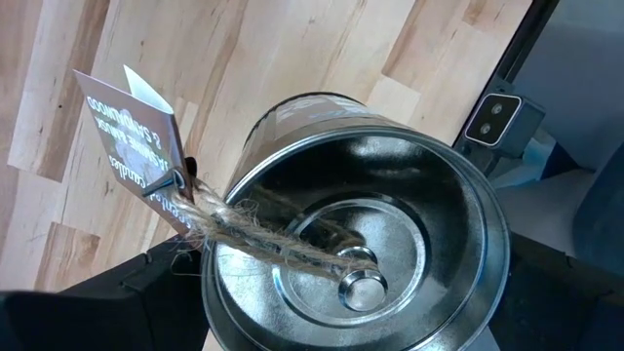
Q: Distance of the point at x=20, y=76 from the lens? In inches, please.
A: Approximately 10 in.
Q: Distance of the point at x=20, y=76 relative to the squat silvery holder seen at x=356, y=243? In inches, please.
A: Approximately 12 in.
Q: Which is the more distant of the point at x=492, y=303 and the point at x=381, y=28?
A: The point at x=381, y=28.
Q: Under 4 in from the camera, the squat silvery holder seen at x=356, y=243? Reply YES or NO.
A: YES.
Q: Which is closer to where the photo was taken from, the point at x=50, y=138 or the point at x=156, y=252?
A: The point at x=156, y=252.
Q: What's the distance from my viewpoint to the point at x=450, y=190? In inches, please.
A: Approximately 3 in.
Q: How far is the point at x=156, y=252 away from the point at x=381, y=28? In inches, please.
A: Approximately 10 in.
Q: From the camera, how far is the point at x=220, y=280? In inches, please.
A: Approximately 3 in.
